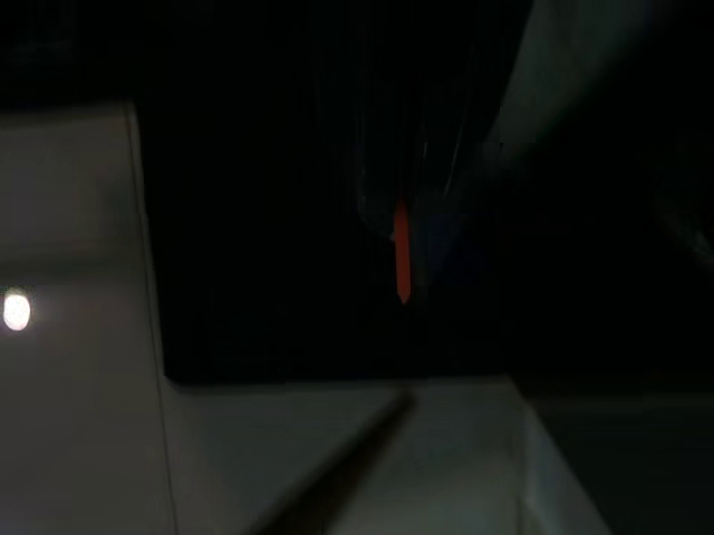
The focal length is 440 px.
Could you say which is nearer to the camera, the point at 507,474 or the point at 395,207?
the point at 395,207

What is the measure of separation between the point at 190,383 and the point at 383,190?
0.738 m

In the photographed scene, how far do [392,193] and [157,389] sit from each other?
77.0 cm

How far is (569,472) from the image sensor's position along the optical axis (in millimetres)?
486

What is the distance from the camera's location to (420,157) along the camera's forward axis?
0.236ft

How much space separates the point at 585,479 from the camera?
0.460 meters

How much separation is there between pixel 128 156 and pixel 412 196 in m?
0.750

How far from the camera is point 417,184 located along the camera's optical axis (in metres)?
0.076

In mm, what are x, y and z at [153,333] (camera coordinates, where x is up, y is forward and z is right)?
(-94, 729, -340)

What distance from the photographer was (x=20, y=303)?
0.750 m

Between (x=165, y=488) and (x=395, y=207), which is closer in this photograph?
(x=395, y=207)

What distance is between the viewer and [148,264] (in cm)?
71.7

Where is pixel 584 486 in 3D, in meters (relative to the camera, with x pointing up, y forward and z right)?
(-0.215, 0.450, 0.230)

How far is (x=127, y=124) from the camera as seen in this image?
69.5 centimetres

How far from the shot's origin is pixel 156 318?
2.384 ft

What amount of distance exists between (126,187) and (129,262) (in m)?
0.121

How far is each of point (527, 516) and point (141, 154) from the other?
837mm

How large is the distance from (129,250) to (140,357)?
17.9 centimetres

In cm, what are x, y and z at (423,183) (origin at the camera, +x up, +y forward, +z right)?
(1.6, 7.6, 1.1)

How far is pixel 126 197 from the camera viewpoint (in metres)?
0.709
